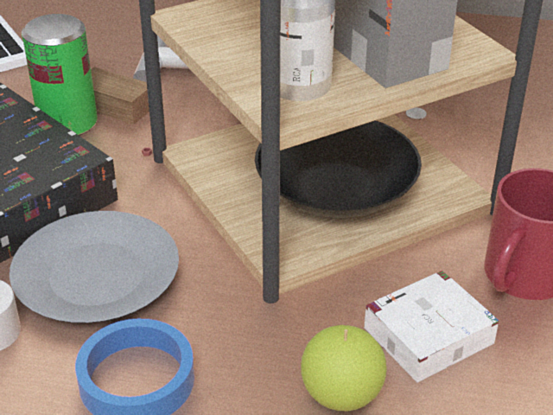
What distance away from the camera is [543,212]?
89.7cm

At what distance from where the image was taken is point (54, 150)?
95.6 centimetres

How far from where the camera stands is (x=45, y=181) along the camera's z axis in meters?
0.915

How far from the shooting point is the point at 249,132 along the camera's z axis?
1050 mm

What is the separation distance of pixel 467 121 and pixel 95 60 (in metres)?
0.463

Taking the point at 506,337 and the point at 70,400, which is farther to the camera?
the point at 506,337

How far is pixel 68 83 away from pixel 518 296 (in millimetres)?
510

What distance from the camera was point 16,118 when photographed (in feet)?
3.285

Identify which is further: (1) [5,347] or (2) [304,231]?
(2) [304,231]

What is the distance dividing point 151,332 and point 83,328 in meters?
0.070

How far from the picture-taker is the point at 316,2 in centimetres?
75.3

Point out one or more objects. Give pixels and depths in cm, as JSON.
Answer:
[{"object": "can", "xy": [60, 70], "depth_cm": 101.1}]

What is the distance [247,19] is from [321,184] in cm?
18.0

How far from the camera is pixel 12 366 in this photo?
80.2cm

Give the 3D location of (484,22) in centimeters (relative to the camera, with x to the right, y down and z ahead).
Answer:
(27.6, -24.5, 128.3)

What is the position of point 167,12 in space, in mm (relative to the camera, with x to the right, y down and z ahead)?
(-105, -188, 929)

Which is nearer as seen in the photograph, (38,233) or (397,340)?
(397,340)

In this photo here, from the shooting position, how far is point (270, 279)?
2.768 feet
